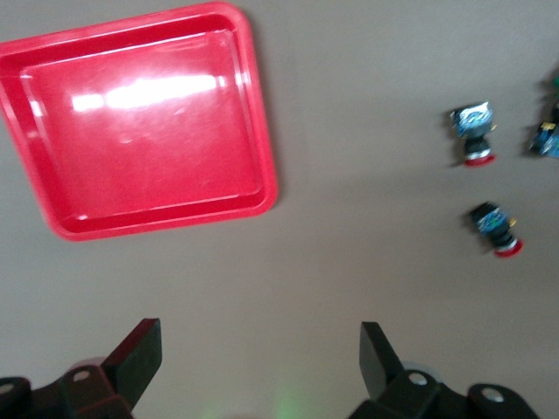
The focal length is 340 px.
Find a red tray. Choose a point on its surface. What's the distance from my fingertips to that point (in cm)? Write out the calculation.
Where the fingertips would meet: pixel (261, 341), depth ≈ 16.4 cm
Red tray: pixel (134, 117), depth ≈ 45.4 cm
Forward = object depth − fingertip depth = 45.4 − 16.4 = 29.0 cm
Right of the fingertips ≈ -18.8 cm
Down from the fingertips ≈ -19.2 cm
Distance = √(forward² + right² + down²) = √(29.0² + (-18.8)² + (-19.2)²) = 39.5 cm
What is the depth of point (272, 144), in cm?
46.4
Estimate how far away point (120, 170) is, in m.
0.479
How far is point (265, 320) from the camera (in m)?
0.558
